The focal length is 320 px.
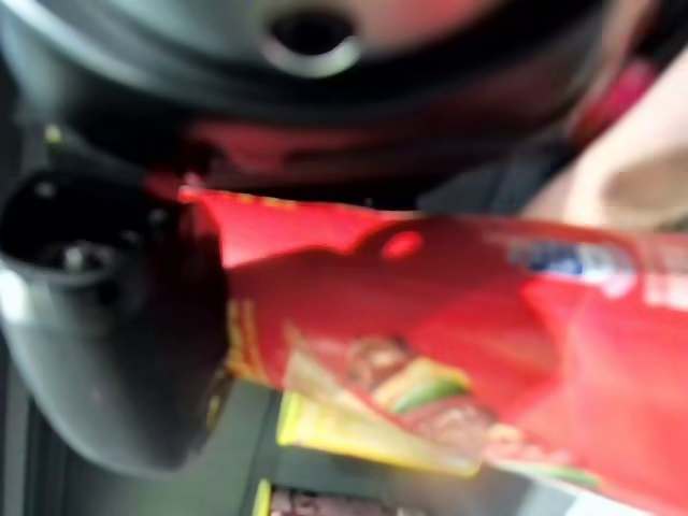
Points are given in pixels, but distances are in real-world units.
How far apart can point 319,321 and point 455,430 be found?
0.136ft

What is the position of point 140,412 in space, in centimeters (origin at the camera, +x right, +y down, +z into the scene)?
(-4.4, 3.1, 7.2)

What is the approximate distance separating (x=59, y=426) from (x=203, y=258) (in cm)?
5.1

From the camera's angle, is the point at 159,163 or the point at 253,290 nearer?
the point at 159,163

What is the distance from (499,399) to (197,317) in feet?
0.229

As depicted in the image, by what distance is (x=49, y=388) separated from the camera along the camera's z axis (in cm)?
6.5

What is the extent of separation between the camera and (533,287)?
0.230 ft

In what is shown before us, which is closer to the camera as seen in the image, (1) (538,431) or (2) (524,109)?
(2) (524,109)

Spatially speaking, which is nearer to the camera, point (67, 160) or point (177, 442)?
point (67, 160)

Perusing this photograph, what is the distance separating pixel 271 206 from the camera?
0.091 m

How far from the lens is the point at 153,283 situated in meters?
0.061

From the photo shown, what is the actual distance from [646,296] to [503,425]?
0.039 meters

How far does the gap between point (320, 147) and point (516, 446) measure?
0.077 m

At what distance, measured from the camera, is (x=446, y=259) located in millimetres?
77

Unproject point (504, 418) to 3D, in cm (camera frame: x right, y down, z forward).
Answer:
(3.6, 3.3, 7.3)

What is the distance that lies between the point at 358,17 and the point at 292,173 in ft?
0.094

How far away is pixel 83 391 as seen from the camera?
0.217 ft

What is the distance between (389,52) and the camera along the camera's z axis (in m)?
0.043

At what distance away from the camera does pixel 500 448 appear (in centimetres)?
7.7

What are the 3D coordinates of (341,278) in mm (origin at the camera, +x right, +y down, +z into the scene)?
(0, 2, 80)

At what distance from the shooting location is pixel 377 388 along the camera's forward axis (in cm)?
7.9
